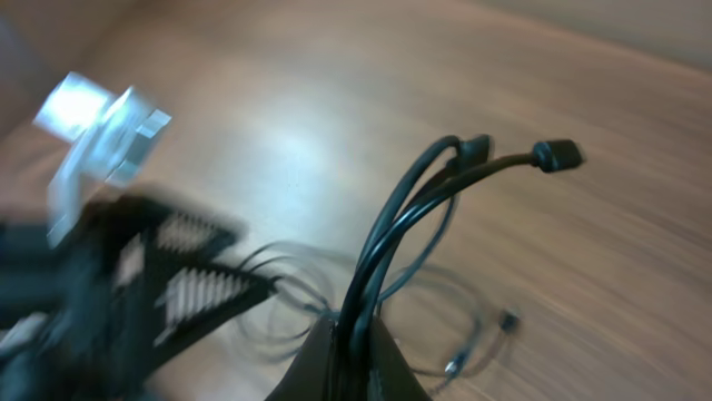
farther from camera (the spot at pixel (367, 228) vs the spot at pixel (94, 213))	the spot at pixel (367, 228)
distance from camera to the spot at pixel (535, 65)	0.531 m
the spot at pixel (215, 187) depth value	0.556 m
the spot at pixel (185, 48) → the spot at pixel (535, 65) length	0.625 m
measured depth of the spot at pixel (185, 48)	0.695 m
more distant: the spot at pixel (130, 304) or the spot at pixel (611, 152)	the spot at pixel (611, 152)
